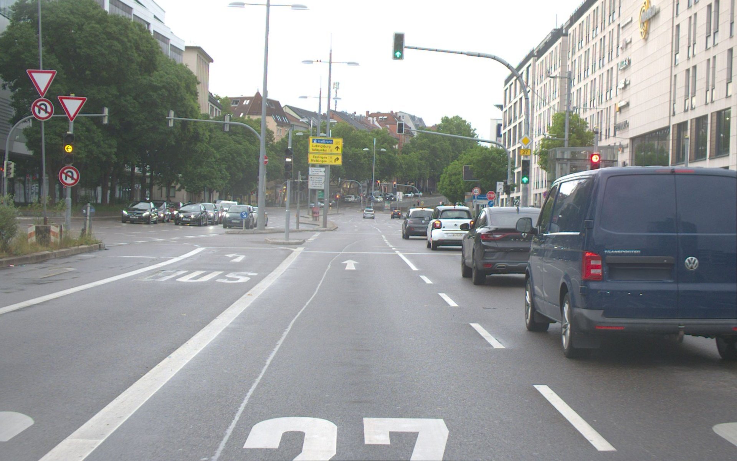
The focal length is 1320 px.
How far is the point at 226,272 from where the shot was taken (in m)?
30.8

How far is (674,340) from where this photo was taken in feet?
41.3

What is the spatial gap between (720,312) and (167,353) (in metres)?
5.59

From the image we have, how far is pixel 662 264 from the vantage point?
1253 centimetres

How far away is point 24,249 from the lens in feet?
104

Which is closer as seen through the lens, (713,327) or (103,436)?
(103,436)

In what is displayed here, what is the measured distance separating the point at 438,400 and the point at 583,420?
1353mm

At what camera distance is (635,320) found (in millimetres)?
12527

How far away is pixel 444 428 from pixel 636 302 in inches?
153

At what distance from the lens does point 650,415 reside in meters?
10.1

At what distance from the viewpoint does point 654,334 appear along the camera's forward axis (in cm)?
1243

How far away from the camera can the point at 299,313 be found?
1951cm

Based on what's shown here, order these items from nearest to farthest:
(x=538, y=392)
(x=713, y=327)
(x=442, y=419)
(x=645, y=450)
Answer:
(x=645, y=450)
(x=442, y=419)
(x=538, y=392)
(x=713, y=327)

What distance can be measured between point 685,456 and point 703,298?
4.44 meters

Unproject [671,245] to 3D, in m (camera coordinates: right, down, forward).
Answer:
(2.92, 0.19, 12.56)

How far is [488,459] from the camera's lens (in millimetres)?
8134

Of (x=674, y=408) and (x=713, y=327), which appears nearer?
(x=674, y=408)

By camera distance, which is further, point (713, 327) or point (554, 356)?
point (554, 356)

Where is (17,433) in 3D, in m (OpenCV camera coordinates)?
(-2.32, 1.38, 8.77)

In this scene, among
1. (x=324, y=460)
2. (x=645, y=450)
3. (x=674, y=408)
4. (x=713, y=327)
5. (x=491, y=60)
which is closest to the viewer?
(x=324, y=460)

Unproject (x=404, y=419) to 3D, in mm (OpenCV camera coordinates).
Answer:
(281, 1407, 9625)

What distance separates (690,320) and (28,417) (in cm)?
631

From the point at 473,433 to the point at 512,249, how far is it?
53.2ft
